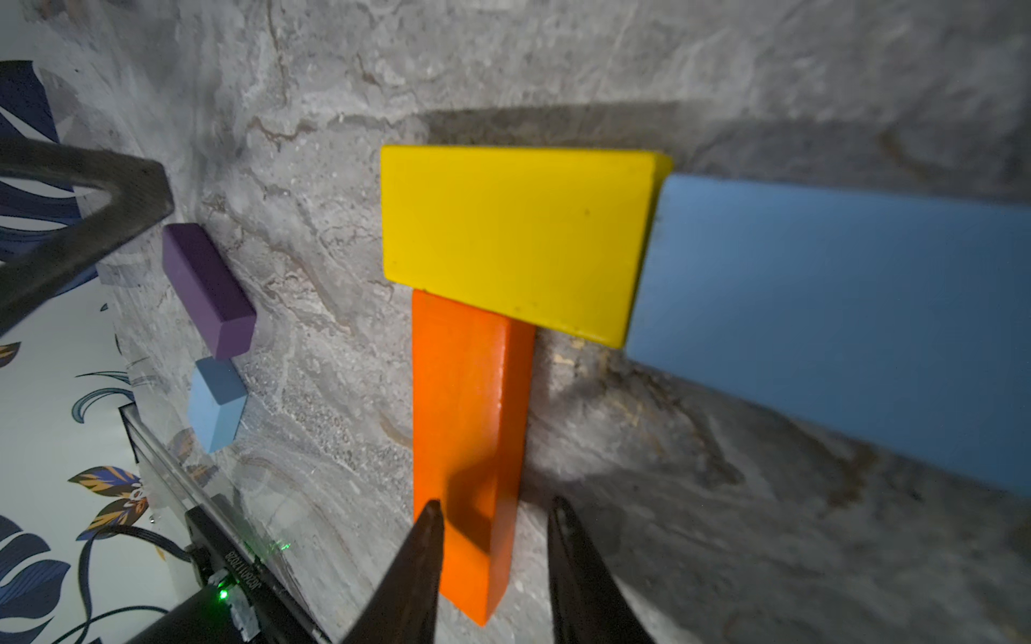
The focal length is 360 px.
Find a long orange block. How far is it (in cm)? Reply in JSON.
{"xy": [469, 402], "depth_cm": 8.7}
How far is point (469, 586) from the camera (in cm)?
10.3
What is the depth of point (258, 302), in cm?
16.7
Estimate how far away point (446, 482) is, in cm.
9.9
